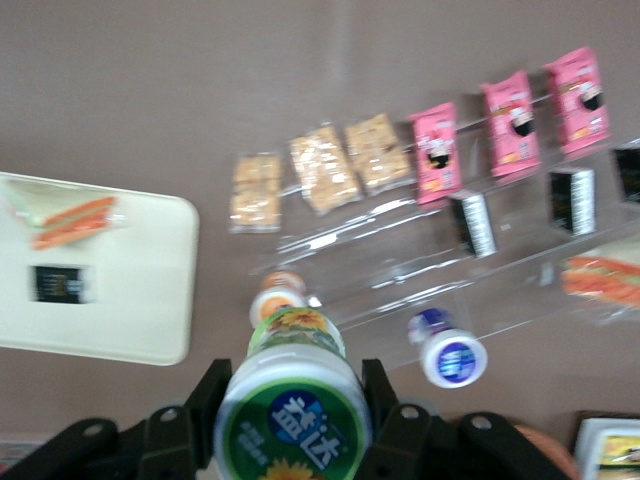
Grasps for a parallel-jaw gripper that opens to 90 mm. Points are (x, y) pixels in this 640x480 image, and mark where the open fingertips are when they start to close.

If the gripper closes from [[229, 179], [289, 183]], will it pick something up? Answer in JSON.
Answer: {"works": true}

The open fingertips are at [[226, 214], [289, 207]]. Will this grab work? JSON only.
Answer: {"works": true}

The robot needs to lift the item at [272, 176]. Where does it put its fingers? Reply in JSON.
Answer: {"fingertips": [[231, 197], [285, 202]]}

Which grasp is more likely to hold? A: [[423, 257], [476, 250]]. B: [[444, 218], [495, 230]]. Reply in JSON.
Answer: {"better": "B", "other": "finger_hits_object"}

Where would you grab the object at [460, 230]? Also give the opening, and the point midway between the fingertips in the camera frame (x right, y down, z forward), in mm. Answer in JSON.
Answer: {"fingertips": [[442, 226], [495, 218]], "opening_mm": 66, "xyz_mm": [175, -22, 467]}

